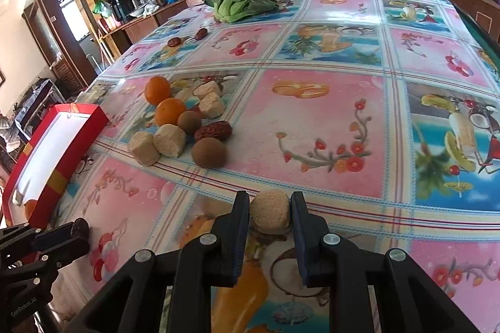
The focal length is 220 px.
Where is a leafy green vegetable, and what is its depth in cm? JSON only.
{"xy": [233, 2], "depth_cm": 36.1}
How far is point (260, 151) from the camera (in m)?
0.164
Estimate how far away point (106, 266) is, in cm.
11.7
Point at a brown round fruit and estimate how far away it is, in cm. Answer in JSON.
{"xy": [207, 152], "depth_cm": 15.1}
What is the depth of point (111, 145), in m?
0.218
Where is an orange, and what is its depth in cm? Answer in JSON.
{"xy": [168, 111], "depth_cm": 18.6}
